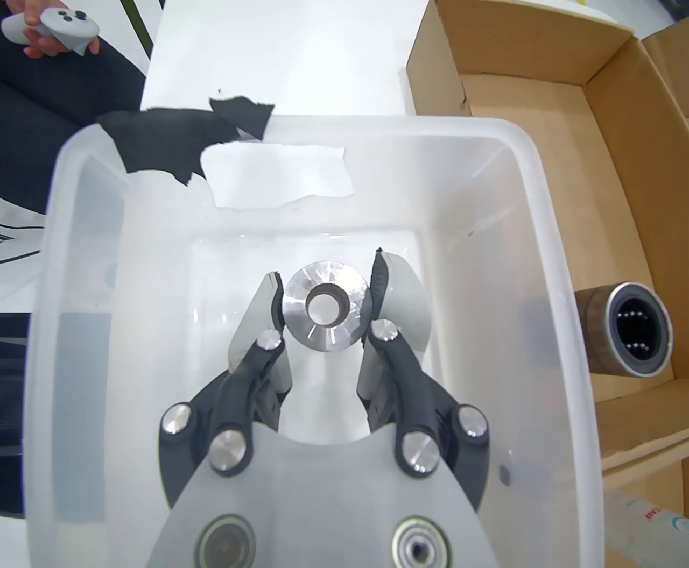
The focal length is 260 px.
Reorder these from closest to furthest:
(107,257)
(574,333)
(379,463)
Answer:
(379,463) < (574,333) < (107,257)

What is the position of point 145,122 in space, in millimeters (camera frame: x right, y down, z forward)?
(-73, -58, 94)

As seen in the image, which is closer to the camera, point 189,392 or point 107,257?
point 107,257

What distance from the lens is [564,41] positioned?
8.00 inches

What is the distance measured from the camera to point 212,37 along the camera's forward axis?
0.232 metres

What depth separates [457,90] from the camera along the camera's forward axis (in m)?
0.156

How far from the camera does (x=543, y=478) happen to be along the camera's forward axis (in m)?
0.095

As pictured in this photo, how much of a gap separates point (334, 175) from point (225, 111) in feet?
0.181

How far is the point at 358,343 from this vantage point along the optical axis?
18.0 cm

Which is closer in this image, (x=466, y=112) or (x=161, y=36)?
(x=466, y=112)

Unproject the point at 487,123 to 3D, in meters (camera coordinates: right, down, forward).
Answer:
(0.066, -0.065, 0.108)

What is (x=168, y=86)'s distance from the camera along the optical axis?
21.7cm

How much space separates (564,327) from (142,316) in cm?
21.9

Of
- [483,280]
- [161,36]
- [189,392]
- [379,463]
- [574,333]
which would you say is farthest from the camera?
[161,36]

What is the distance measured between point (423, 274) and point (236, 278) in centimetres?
13.7

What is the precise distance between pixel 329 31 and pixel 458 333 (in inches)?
11.93

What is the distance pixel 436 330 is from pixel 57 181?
0.705 ft

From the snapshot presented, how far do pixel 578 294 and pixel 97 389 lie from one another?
257mm

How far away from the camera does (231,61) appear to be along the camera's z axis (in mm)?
227

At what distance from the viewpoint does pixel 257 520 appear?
46 mm

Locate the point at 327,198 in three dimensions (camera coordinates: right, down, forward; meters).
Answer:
(-0.006, -0.045, 0.153)

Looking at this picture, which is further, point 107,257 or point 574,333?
point 107,257

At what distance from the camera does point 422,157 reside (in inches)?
4.80
